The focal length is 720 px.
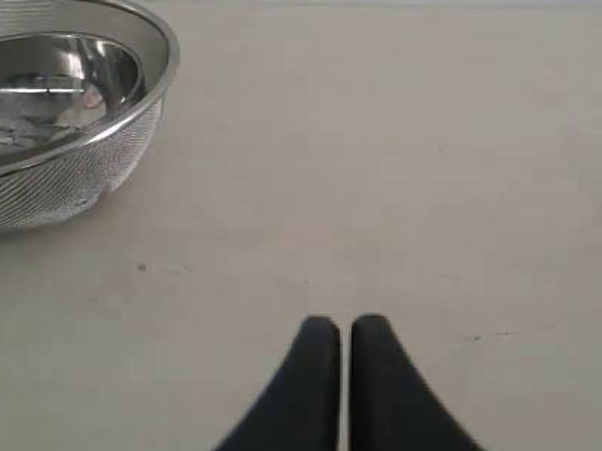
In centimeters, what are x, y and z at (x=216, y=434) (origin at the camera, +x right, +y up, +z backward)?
(-3.5, -8.7, -31.6)

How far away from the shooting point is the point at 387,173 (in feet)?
1.501

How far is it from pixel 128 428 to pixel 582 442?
0.190 meters

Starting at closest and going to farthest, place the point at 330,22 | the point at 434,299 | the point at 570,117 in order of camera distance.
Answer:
the point at 434,299, the point at 570,117, the point at 330,22

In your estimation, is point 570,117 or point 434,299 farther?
point 570,117

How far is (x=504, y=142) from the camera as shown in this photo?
481 millimetres

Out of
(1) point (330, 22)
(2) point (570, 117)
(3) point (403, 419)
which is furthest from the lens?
(1) point (330, 22)

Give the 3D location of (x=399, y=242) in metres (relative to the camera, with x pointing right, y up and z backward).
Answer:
(0.055, -0.010, -0.405)

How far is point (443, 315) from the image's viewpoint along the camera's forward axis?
0.361 metres

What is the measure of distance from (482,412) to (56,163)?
0.752ft

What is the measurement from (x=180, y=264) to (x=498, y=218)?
18.3cm

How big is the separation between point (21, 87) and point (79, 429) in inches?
9.67

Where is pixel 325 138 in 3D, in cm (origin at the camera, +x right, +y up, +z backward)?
(1.7, 6.0, -49.3)

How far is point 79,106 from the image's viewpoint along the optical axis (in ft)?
1.506

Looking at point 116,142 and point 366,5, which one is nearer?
point 116,142

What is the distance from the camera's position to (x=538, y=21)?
634 mm

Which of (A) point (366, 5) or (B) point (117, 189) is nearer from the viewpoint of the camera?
(B) point (117, 189)

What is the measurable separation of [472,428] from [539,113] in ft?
0.910

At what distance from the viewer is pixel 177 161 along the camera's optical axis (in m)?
0.477

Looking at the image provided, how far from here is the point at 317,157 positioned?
0.476 metres

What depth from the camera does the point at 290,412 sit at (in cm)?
8.7

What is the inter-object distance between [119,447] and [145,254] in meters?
0.120

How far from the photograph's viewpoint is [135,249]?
41.0 cm
